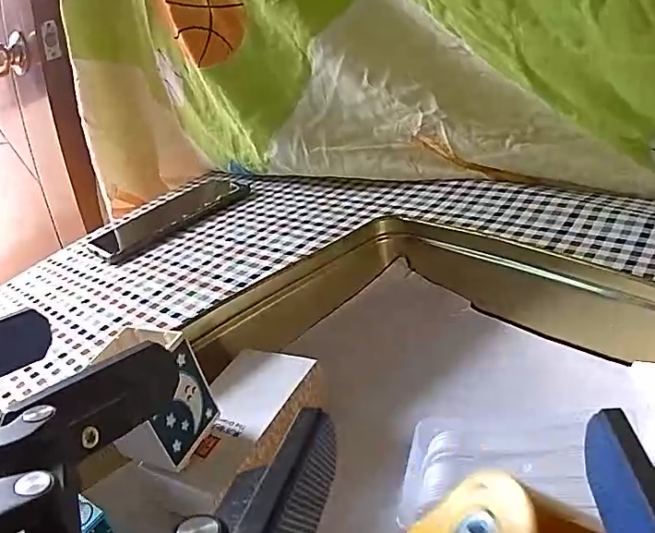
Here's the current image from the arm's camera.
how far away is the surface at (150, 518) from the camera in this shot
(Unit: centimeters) 20.2 cm
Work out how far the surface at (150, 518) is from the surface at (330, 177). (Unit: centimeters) 37.7 cm
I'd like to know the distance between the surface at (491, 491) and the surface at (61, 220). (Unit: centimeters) 83.9 cm
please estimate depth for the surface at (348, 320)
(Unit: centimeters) 29.0 cm
